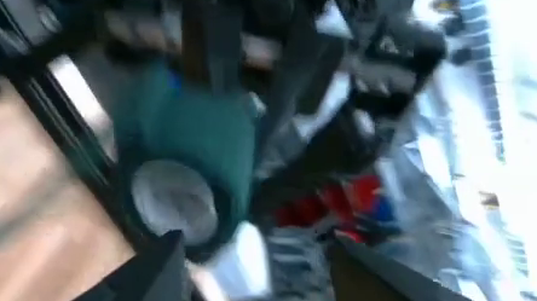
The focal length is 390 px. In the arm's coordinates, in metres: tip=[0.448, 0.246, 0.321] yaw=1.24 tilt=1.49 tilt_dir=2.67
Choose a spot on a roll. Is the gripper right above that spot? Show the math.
Roll: at (184, 162)
Where the gripper would land: below the picture
Error right in the picture ≈ -0.022 m
Error up in the picture ≈ 0.027 m
Picture right, in the arm's axes = (cos(yaw), sin(yaw)) = (cos(1.24), sin(1.24)) = (0.325, 0.946)
Picture up, in the arm's axes = (-sin(yaw), cos(yaw)) = (-0.946, 0.325)
Move = error right × picture right + error up × picture up = -0.022 × (0.325, 0.946) + 0.027 × (-0.946, 0.325) = (-0.033, -0.012) m
Goal = tip + move = (0.448, 0.246) + (-0.033, -0.012) = (0.415, 0.234) m
Distance to move = √((-0.033)² + (-0.012)²) = 0.035 m
Lined up (within 0.02 m)? 0.035 ≥ 0.02, so no
